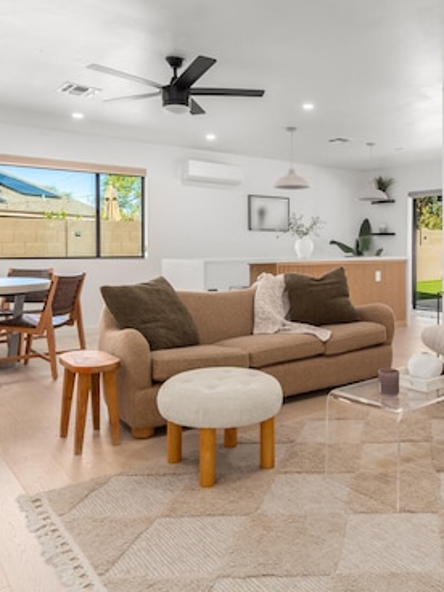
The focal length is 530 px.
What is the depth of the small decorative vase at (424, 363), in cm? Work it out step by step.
Edge pixels: (406, 365), (443, 365)
Real size ≈ 17.9 cm
Apparent size = 443 - 406 = 37 px
Depth = focal length * real size / apparent size = 530 * 17.9 / 37 = 256.4 cm
